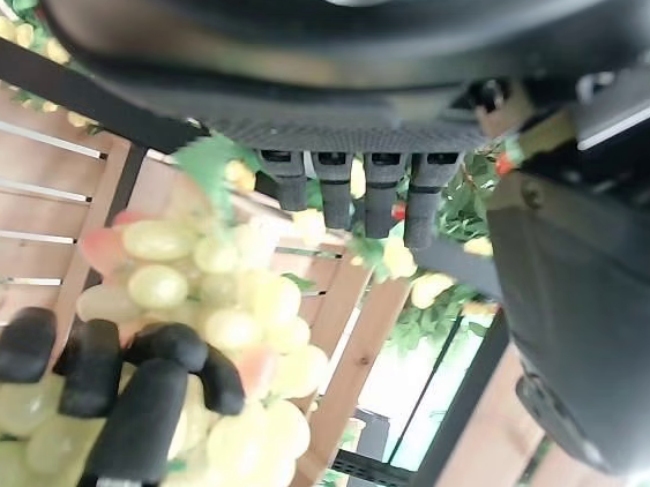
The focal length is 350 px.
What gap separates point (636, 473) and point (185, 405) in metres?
0.140

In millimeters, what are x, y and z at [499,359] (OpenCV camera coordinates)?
(156, 103, 298)

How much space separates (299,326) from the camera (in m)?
0.182

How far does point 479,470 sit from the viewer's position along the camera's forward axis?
0.981 feet

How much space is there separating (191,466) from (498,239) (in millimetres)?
142

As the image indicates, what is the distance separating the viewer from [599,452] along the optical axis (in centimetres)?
6.7

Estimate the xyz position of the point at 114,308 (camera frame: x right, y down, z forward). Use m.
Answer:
(-0.094, 0.030, 0.166)

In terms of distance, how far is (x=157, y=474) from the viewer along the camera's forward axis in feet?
0.354

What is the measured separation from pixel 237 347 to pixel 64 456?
66mm

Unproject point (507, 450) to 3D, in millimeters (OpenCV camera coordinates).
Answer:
(161, 182, 290)

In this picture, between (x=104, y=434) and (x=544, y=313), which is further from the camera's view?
(x=104, y=434)

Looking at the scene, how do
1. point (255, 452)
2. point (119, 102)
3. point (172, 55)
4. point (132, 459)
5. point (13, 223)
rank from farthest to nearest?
1. point (13, 223)
2. point (119, 102)
3. point (255, 452)
4. point (132, 459)
5. point (172, 55)

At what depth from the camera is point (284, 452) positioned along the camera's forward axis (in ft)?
0.520

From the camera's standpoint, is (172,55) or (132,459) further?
(132,459)

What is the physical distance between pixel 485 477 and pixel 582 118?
1.145 feet

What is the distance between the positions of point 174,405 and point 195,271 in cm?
6.8

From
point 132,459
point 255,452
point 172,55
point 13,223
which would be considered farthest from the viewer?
point 13,223

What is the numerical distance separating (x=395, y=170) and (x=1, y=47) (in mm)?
321

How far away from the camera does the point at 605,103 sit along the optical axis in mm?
53

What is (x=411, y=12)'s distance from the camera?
0.043 metres

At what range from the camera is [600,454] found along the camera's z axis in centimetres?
6.6

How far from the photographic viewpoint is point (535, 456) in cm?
28.1
